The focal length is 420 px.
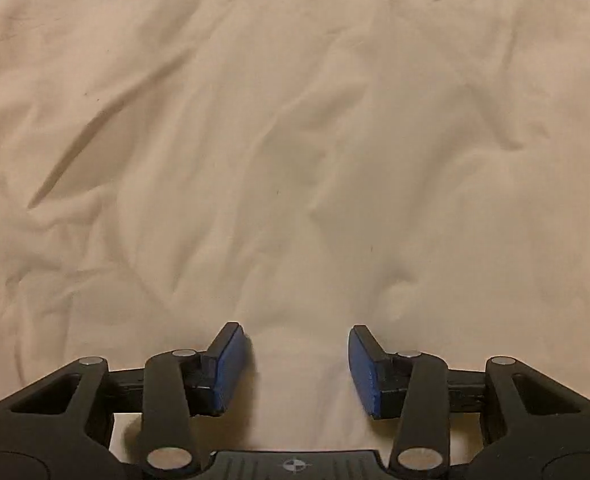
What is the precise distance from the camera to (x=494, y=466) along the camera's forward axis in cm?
5.2

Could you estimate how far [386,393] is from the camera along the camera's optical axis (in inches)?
3.52

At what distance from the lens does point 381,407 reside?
0.09 meters

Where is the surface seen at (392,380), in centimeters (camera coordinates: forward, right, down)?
(9.2, 2.3, 3.2)

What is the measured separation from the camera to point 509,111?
0.17 m

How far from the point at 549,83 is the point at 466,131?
2.12 inches

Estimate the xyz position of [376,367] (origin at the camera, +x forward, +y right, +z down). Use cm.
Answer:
(9.7, 1.9, 3.0)

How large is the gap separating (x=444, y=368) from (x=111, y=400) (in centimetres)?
7.5

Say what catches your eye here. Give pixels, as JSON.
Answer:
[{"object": "large cream garment", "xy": [276, 127]}]

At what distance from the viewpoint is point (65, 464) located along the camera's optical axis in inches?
1.98

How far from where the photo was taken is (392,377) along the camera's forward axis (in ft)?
0.31

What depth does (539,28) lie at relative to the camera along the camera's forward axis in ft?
0.57

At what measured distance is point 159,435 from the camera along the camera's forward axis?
6.3 cm

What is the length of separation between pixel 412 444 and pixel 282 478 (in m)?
0.02

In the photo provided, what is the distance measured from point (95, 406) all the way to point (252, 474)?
0.04 meters
